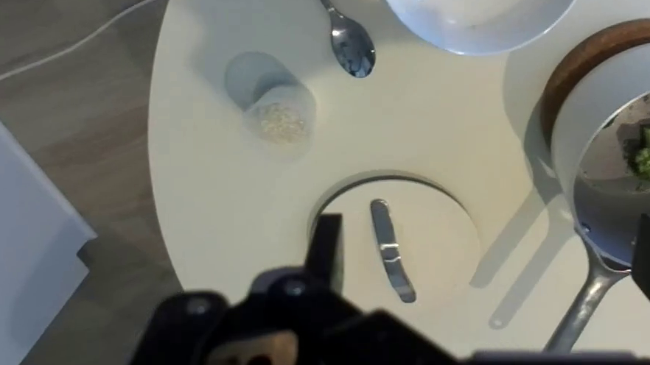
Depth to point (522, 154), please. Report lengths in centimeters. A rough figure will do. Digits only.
57

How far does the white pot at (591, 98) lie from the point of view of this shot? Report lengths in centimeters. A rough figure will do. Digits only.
45

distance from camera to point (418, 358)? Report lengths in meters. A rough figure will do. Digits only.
0.09

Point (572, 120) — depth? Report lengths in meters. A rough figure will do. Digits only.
0.47

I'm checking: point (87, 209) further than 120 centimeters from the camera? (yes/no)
yes

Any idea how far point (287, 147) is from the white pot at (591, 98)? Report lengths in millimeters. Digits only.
319

